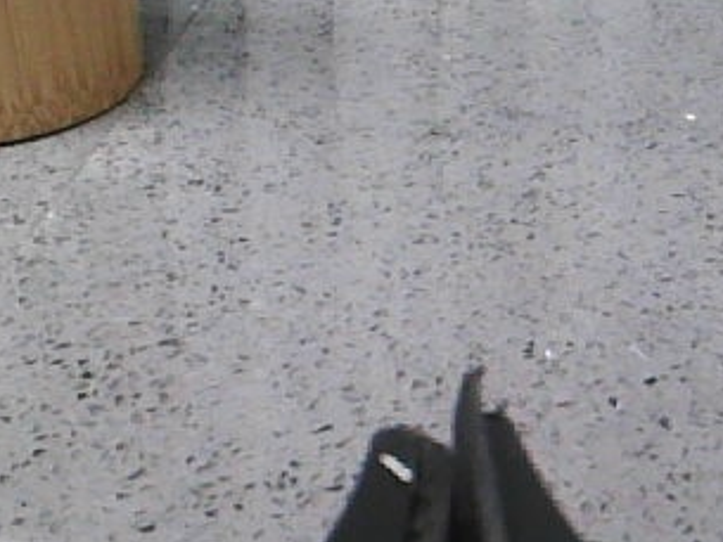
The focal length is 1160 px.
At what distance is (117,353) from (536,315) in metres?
0.08

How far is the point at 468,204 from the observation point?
0.27m

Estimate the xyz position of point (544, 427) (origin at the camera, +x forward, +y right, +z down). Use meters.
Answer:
(0.209, 0.033, 0.028)

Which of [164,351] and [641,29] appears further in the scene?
[641,29]

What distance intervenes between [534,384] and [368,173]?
0.273 feet

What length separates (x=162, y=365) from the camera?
225 millimetres

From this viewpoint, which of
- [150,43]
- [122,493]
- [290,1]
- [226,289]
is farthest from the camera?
[290,1]

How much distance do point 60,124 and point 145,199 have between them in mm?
41

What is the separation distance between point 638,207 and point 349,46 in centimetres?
11.3

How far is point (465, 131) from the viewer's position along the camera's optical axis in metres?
0.30

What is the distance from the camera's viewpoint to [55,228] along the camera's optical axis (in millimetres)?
264

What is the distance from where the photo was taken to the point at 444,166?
284mm

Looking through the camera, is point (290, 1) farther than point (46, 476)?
Yes

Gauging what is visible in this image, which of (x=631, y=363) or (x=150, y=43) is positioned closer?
(x=631, y=363)

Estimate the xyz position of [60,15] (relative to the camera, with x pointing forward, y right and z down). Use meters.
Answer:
(0.284, -0.073, -0.062)

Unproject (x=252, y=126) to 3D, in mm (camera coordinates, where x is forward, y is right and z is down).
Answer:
(302, -28, -37)

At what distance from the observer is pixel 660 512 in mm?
193

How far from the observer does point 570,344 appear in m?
0.23

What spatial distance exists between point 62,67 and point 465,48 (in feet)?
0.38

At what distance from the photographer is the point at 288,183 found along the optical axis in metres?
0.28

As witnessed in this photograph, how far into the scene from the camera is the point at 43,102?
292 millimetres

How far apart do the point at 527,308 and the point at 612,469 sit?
0.05 m

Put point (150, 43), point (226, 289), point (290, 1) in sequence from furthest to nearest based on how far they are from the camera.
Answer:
point (290, 1)
point (150, 43)
point (226, 289)
